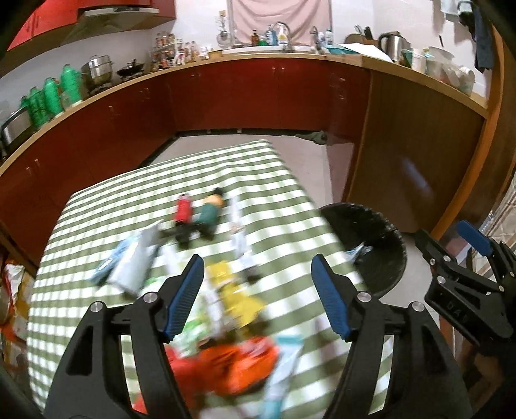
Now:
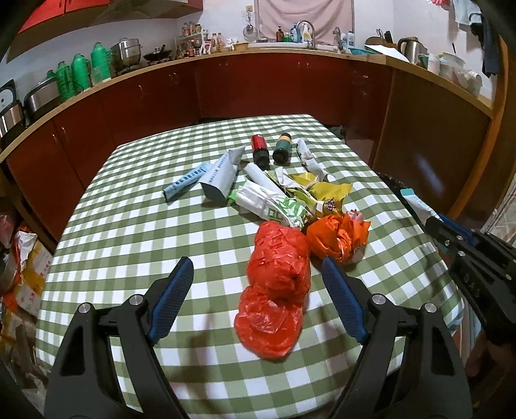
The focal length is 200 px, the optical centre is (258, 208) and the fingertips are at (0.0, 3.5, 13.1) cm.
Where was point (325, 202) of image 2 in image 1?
[232, 317]
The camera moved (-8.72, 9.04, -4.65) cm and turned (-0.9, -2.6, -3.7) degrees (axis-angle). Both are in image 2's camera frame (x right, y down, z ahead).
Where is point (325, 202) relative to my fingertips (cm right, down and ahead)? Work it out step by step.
In image 1: (232, 317)
Lens distortion: too large to triangulate
Depth ≈ 18.3 cm
Right of the camera ≈ 6.4 cm
Down from the camera ≈ -0.6 cm
Offset = (right, down, depth) - fingertips = (6.4, -0.6, 18.3) - (0.0, 3.5, 13.1) = (6.4, -4.1, 5.2) cm
Between the fingers? no
